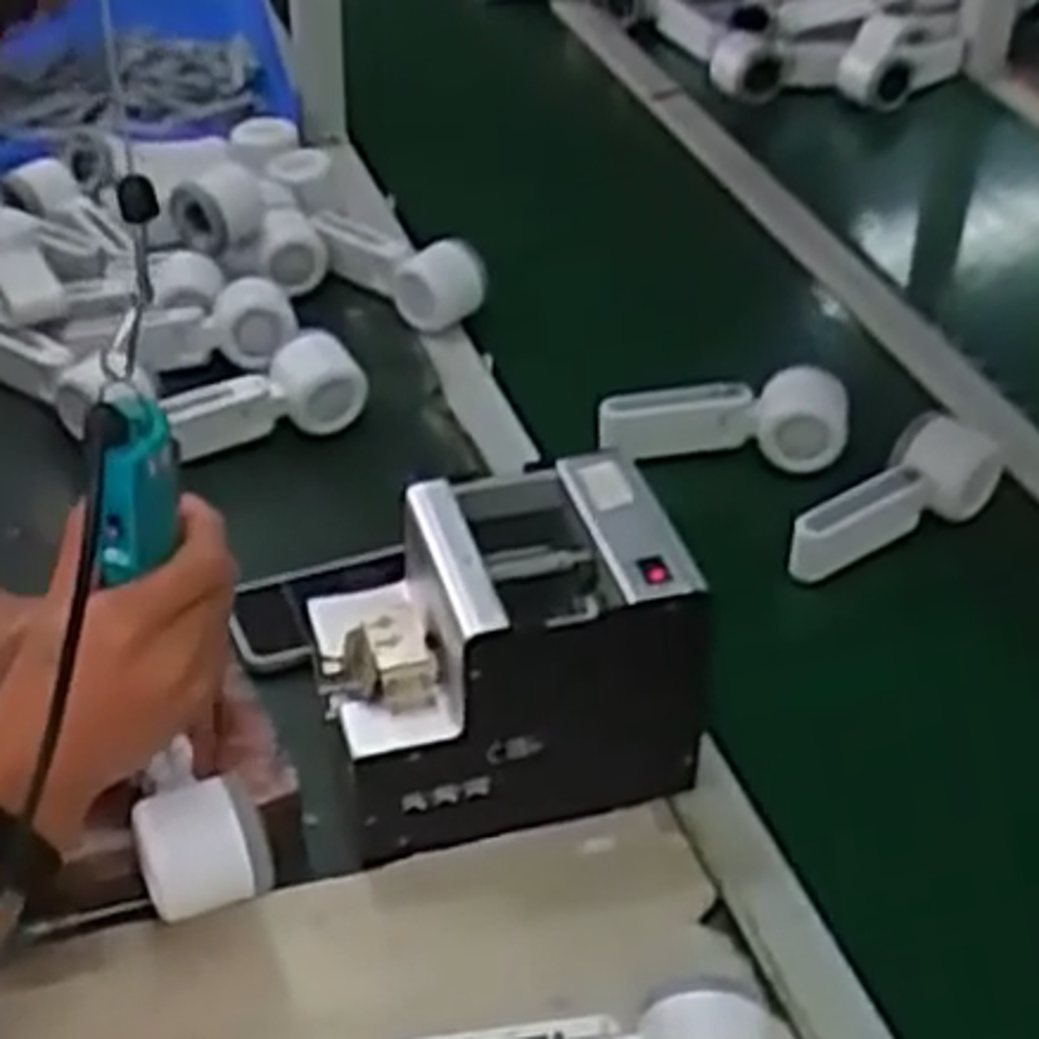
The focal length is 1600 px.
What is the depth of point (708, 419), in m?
1.08
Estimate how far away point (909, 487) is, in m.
1.01
